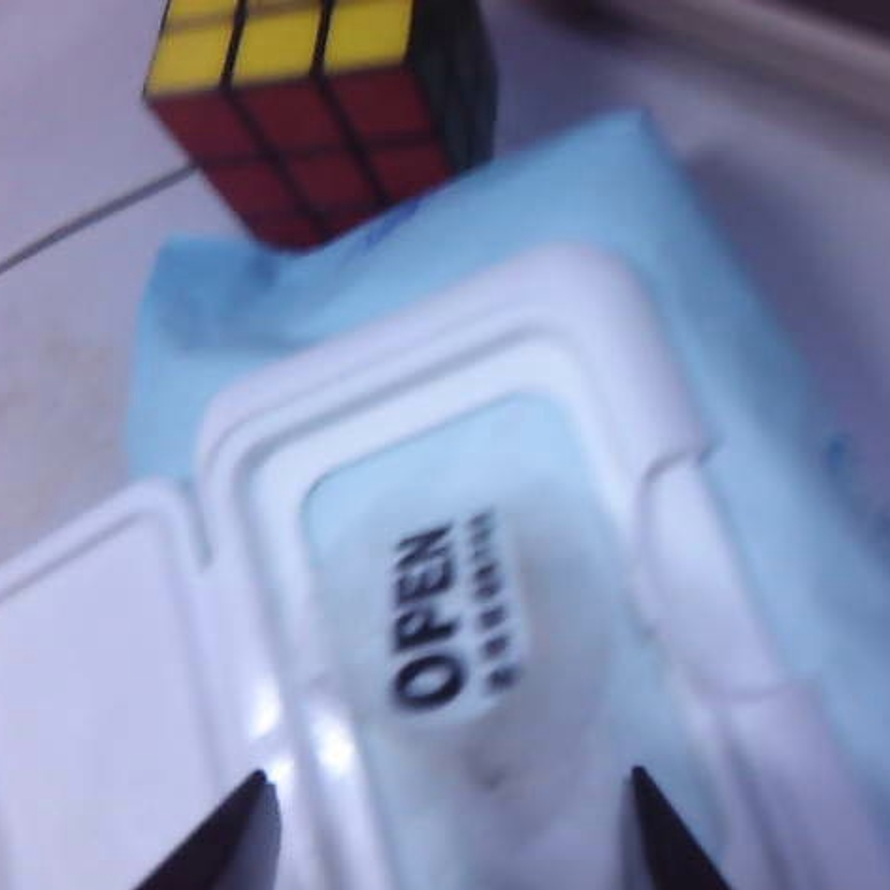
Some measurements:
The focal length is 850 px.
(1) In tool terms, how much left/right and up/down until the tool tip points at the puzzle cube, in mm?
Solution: Left: 35mm, then up: 49mm
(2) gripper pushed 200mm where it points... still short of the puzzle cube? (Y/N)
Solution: N
